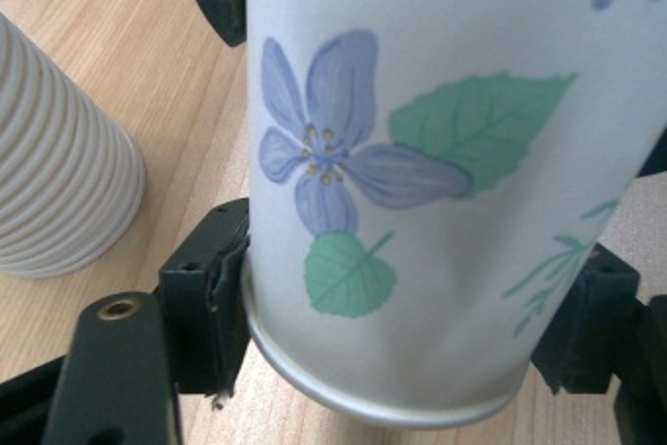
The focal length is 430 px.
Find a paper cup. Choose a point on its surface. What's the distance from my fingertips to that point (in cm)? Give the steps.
Where the fingertips would meet: pixel (389, 263), depth ≈ 11.4 cm
Paper cup: pixel (42, 171), depth ≈ 12.9 cm
Ahead = object depth - fingertip depth = 12.9 - 11.4 = 1.5 cm
Right of the fingertips ≈ -10.5 cm
Down from the fingertips ≈ -2.7 cm
Straight-line distance = sqrt(ahead^2 + right^2 + down^2) = sqrt(1.5^2 + (-10.5)^2 + (-2.7)^2) = 10.9 cm
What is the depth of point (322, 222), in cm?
4.7
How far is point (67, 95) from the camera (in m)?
0.139
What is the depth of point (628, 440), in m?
0.063
